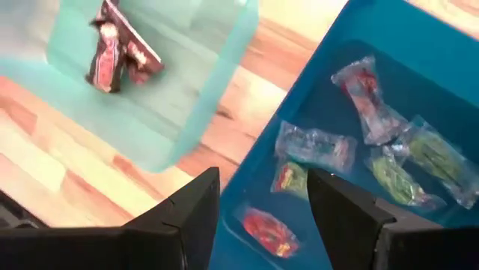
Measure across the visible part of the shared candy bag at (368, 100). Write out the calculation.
Real size ~ 7.6 cm
Opposite edges: (350, 65), (389, 141)
Apparent size = sqrt((389 - 350)**2 + (141 - 65)**2) = 85 px
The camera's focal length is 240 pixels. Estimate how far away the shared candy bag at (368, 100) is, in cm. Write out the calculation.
Depth = focal length * real size / apparent size = 240 * 7.6 / 85 = 21.5 cm
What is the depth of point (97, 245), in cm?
3.5
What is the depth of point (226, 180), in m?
0.27
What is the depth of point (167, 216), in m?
0.06
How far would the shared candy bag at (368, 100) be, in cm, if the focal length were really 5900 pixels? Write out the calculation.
Depth = focal length * real size / apparent size = 5900 * 7.6 / 85 = 527.5 cm
